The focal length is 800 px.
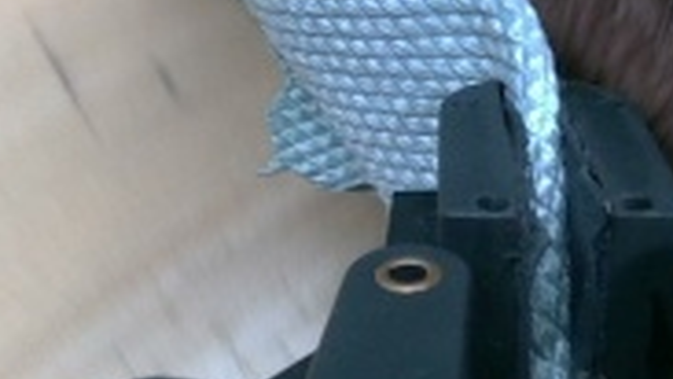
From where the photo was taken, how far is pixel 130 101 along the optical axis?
20.4cm

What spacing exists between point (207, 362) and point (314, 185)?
0.146ft

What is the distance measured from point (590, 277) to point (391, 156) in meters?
0.056

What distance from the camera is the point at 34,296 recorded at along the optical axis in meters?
0.185

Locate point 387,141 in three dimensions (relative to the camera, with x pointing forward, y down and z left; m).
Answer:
(0.130, -0.008, -0.009)

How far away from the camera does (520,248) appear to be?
0.254 feet

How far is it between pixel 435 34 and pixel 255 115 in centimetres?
9.7

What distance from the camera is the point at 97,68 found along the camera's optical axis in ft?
0.688

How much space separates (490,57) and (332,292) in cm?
8.7

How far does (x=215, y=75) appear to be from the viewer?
0.675ft

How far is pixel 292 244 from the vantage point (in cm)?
18.4

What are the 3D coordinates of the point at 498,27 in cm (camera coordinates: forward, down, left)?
(9.8, -2.0, -2.1)

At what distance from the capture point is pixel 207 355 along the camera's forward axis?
0.175 m

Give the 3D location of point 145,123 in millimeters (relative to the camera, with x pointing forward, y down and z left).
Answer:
(202, -17, 46)

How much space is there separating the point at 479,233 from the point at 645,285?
0.017 m

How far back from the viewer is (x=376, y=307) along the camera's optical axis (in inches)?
2.70

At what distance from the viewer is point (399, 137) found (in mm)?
127
